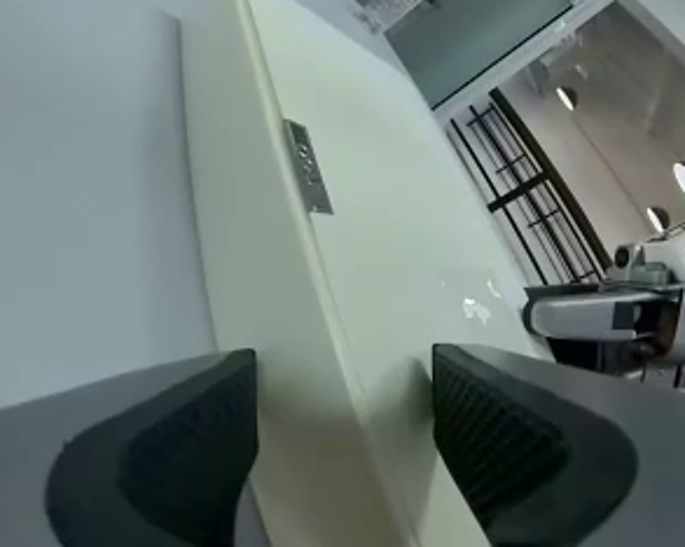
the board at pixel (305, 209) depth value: 11cm.
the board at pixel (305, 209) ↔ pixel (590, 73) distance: 528cm.
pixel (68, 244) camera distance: 10cm.
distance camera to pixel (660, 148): 332cm.
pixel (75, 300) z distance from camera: 10cm.
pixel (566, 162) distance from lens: 464cm.
